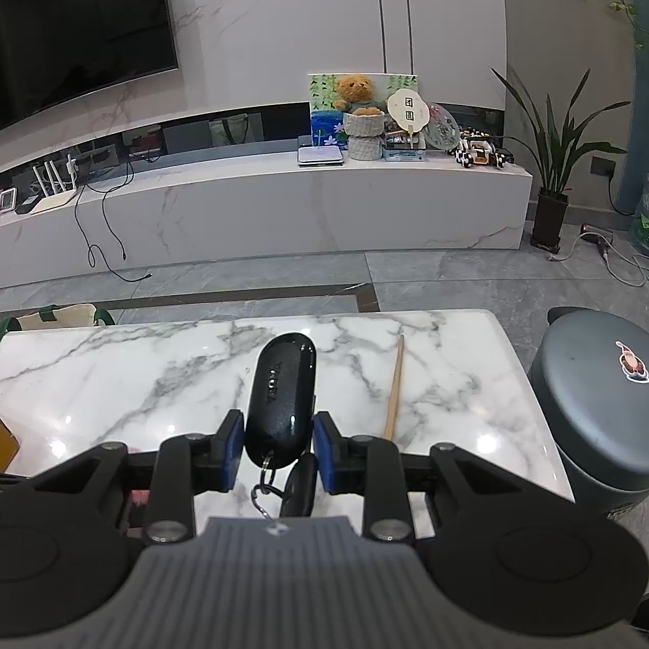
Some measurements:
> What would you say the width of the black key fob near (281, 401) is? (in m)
0.023 metres
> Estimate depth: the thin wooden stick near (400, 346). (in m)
0.353 metres
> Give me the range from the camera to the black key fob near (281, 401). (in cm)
13.7 centimetres
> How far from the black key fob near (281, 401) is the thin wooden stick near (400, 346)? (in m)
0.245 metres
